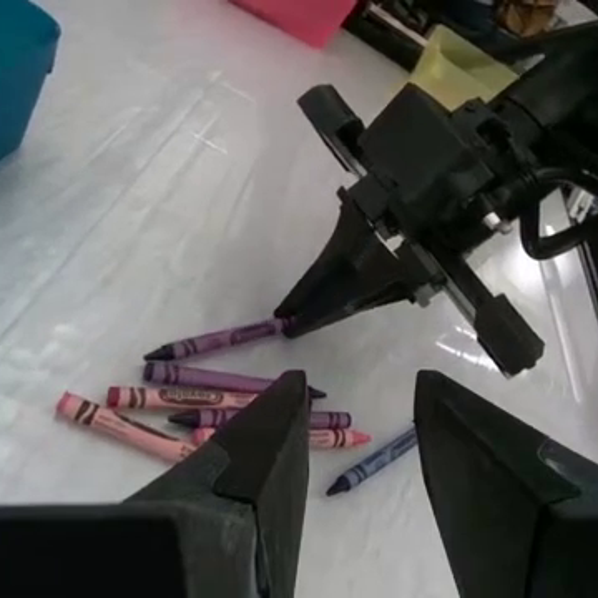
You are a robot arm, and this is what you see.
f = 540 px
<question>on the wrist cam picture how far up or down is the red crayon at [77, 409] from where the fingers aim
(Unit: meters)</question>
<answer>Estimate: 0.055 m down.</answer>
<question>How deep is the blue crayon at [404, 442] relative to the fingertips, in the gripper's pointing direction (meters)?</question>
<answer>Around 0.145 m to go.</answer>
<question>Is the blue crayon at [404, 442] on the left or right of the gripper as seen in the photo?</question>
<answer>Right, as far as I can tell.</answer>
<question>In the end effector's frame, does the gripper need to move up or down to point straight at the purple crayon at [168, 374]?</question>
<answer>The gripper should go down.</answer>
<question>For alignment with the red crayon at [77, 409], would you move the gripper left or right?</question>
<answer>The answer is left.</answer>
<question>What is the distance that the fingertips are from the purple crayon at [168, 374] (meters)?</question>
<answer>I estimate 0.148 m.</answer>
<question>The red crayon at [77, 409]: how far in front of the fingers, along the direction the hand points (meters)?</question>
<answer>0.088 m along the approach axis.</answer>
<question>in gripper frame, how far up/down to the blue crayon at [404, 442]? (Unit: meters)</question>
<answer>It's 0.109 m down.</answer>
